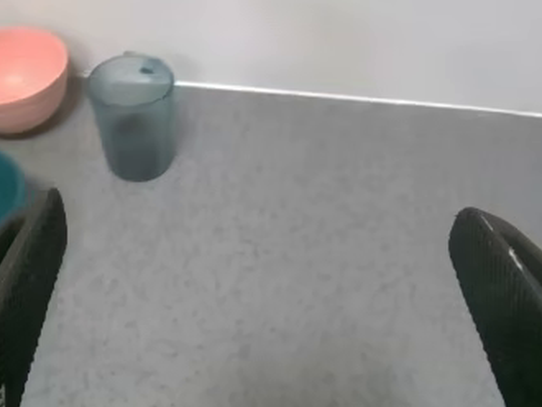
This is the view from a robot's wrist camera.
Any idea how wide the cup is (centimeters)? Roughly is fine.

7

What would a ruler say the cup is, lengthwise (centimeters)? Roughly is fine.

13

